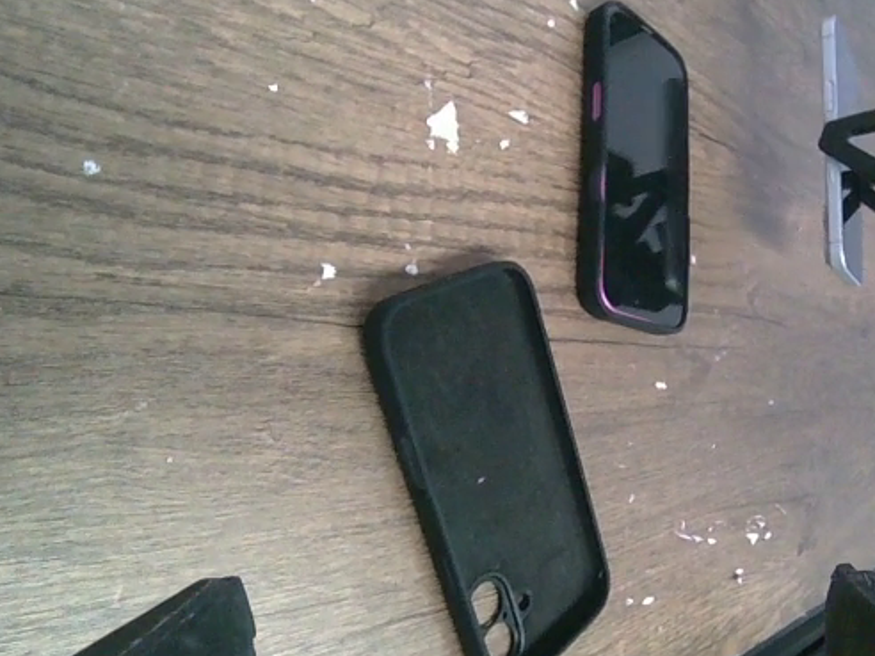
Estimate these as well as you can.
longest extent of the black phone case @ (x=457, y=347) = 0.152 meters
lens-to-black phone case @ (x=457, y=347) distance = 0.250 meters
